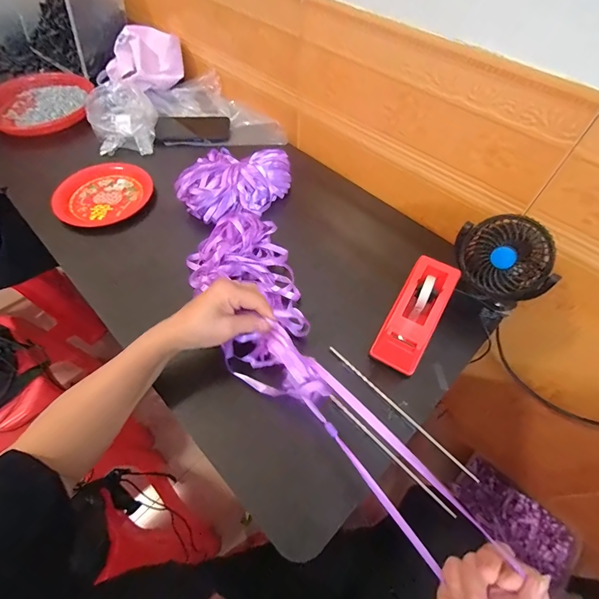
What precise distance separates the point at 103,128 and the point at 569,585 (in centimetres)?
146.5

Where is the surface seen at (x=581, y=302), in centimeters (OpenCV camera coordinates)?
(42.3, 0.4, 51.1)

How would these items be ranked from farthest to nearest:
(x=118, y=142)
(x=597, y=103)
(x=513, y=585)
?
(x=118, y=142), (x=597, y=103), (x=513, y=585)

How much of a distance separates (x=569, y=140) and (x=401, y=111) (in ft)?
0.749

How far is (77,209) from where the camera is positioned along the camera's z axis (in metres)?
0.617

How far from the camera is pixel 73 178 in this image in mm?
643

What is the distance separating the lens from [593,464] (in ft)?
2.306

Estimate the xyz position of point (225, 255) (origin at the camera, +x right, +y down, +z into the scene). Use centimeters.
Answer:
(-10.9, -6.6, 50.4)

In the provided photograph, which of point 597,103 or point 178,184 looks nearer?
point 597,103

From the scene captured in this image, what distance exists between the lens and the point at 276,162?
0.609 metres

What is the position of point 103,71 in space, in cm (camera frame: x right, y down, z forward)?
(-49.1, -57.2, 85.3)

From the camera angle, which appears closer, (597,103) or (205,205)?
(597,103)

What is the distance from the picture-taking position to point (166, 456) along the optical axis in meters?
1.089

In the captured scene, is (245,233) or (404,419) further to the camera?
(245,233)

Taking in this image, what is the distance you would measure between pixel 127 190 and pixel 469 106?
591 millimetres

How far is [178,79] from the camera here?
32.84 inches

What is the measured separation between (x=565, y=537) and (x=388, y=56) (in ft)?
3.873

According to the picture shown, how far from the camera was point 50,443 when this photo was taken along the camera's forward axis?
1.145 ft

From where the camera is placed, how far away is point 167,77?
822 mm

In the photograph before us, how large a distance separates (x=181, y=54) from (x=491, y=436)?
1.229 metres

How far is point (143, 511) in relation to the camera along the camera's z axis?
73.0 centimetres

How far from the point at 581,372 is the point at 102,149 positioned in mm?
1003

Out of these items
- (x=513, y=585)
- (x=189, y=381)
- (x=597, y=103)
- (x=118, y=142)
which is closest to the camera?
(x=513, y=585)
